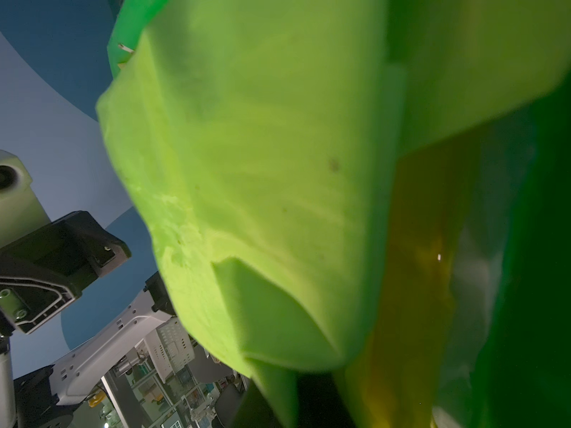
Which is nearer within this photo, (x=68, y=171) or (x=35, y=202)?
(x=35, y=202)

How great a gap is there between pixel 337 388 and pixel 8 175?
28.5cm

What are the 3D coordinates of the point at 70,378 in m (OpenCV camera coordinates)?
(-0.388, 0.276, 0.428)

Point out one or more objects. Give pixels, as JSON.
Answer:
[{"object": "fabric", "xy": [253, 166]}]

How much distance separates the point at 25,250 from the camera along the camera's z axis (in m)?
0.193

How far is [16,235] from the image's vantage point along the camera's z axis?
199 mm

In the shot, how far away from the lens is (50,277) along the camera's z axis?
188mm

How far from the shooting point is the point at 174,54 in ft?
0.176

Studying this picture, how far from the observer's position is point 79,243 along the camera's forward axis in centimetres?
21.7

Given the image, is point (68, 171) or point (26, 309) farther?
point (68, 171)

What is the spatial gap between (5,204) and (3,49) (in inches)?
19.86

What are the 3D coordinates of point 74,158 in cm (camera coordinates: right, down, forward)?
(-51.1, -12.6, 56.4)

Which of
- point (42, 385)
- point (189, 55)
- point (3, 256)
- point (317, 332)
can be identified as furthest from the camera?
point (42, 385)

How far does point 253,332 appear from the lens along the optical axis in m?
0.081

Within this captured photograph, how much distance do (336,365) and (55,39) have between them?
0.751 meters

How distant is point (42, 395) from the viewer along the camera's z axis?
1.332 feet

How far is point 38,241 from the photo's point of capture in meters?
0.202
